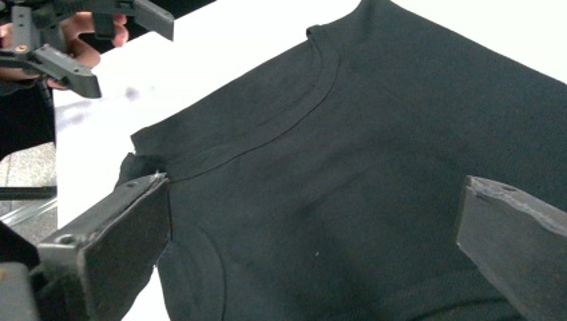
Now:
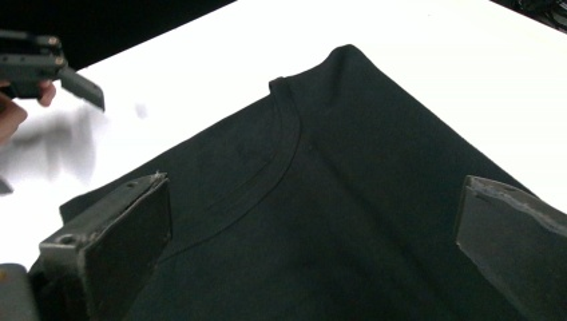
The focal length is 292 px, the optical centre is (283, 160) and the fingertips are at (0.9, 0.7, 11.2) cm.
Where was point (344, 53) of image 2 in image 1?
[372, 1]
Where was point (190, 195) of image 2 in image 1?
[245, 117]
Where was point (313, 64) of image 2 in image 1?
[345, 14]
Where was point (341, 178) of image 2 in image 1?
[380, 90]
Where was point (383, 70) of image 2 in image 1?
[409, 10]
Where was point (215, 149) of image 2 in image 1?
[263, 83]
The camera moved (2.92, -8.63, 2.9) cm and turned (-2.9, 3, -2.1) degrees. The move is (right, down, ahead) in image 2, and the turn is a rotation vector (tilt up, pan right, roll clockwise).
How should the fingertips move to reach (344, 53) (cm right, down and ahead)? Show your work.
Match in image 1: (372, 1)
Lens distortion: small
Without the rotation = (372, 1) rotated by (2.9, -3, 2.1) degrees = (364, -13)
Shift in y = -13 − 53 = -66 px
Pixels from centre = -13 − 160 = -173 px
Depth = (focal length × move down − pixels from centre × move ahead) / shift = (292 × (-8.63) − (-173) × 2.9) / (-66) = (-2519.96 − (-501.7)) / (-66) = -2018.26 / (-66) = 30.6 cm
Right of the camera = (x − centre x) × depth / focal length = (344 − 283) × 30.6 / 292 = 6.4 cm
Down from the camera = (y − centre y) × depth / focal length = (53 − 160) × 30.6 / 292 = -11.2 cm
Offset = (right, down, depth) − fingertips = (6.4, -11.2, 30.6) − (0.9, 0.7, 11.2) = (5.5, -11.9, 19.4) cm
Between the fingers? no
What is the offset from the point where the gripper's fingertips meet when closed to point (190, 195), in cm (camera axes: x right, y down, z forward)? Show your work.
Match in image 1: (245, 117)
Lens distortion: small
Without the rotation = (245, 117) rotated by (2.9, -3, 2.1) degrees = (231, 100)
Shift in y = 100 − 195 = -95 px
Pixels from centre = 100 − 160 = -60 px
Depth = (focal length × move down − pixels from centre × move ahead) / shift = (292 × (-8.63) − (-60) × 2.9) / (-95) = (-2519.96 − (-174)) / (-95) = -2345.96 / (-95) = 24.7 cm
Right of the camera = (x − centre x) × depth / focal length = (190 − 283) × 24.7 / 292 = -7.9 cm
Down from the camera = (y − centre y) × depth / focal length = (195 − 160) × 24.7 / 292 = 3.0 cm
Offset = (right, down, depth) − fingertips = (-7.9, 3.0, 24.7) − (0.9, 0.7, 11.2) = (-8.8, 2.3, 13.5) cm
Between the fingers? no
